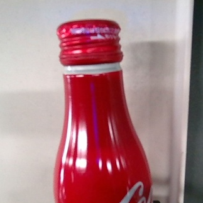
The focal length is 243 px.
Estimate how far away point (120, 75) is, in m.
0.107
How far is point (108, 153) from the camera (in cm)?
10.4
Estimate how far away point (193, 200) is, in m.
0.167
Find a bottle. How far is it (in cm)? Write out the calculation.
Location: (99, 167)
Edge pixels: (58, 149), (142, 149)
Size in the image = 142 - 58 = 84 px
Real size: about 3.9 cm
Depth = focal length * real size / size in the image = 243 * 3.9 / 84 = 11.3 cm
